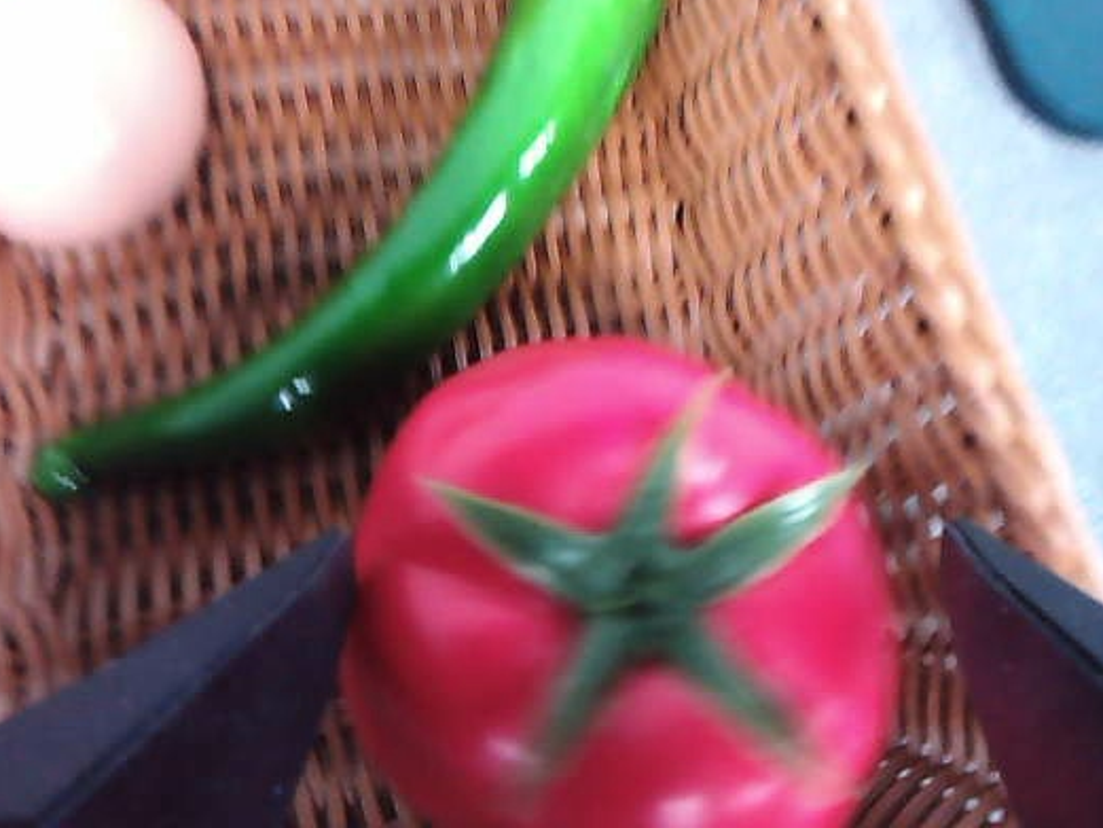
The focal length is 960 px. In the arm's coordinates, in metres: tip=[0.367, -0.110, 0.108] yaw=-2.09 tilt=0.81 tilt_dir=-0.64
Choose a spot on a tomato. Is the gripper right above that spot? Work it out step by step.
Tomato: pixel (727, 706)
Where the gripper would land: (659, 552)
Error right in the picture ≈ 0.006 m
Error up in the picture ≈ -0.019 m
Picture right, in the arm's axes = (cos(yaw), sin(yaw)) = (cos(-2.09), sin(-2.09)) = (-0.496, -0.868)
Picture up, in the arm's axes = (-sin(yaw), cos(yaw)) = (0.868, -0.496)
Move = error right × picture right + error up × picture up = 0.006 × (-0.496, -0.868) + (-0.019) × (0.868, -0.496) = (-0.019, 0.004) m
Goal = tip + move = (0.367, -0.110) + (-0.019, 0.004) = (0.348, -0.106) m
Length of the move = √((-0.019)² + 0.004²) = 0.019 m
Lined up (within 0.02 m)? 0.019 < 0.02, so yes
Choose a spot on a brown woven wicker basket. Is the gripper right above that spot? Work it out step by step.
Brown woven wicker basket: pixel (754, 223)
Where the gripper would land: (659, 552)
Error right in the picture ≈ 0.027 m
Error up in the picture ≈ 0.078 m
Picture right, in the arm's axes = (cos(yaw), sin(yaw)) = (cos(-2.09), sin(-2.09)) = (-0.496, -0.868)
Picture up, in the arm's axes = (-sin(yaw), cos(yaw)) = (0.868, -0.496)
Move = error right × picture right + error up × picture up = 0.027 × (-0.496, -0.868) + 0.078 × (0.868, -0.496) = (0.054, -0.062) m
Goal = tip + move = (0.367, -0.110) + (0.054, -0.062) = (0.421, -0.172) m
Length of the move = √(0.054² + (-0.062)²) = 0.082 m
Lined up (within 0.02 m)? 0.082 ≥ 0.02, so no
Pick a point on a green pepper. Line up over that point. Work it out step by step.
Green pepper: pixel (576, 34)
Where the gripper would land: (659, 552)
Error right in the picture ≈ -0.012 m
Error up in the picture ≈ 0.113 m
Picture right, in the arm's axes = (cos(yaw), sin(yaw)) = (cos(-2.09), sin(-2.09)) = (-0.496, -0.868)
Picture up, in the arm's axes = (-sin(yaw), cos(yaw)) = (0.868, -0.496)
Move = error right × picture right + error up × picture up = -0.012 × (-0.496, -0.868) + 0.113 × (0.868, -0.496) = (0.104, -0.046) m
Goal = tip + move = (0.367, -0.110) + (0.104, -0.046) = (0.471, -0.156) m
Length of the move = √(0.104² + (-0.046)²) = 0.114 m
Lined up before the move (within 0.02 m)? 0.114 ≥ 0.02, so no
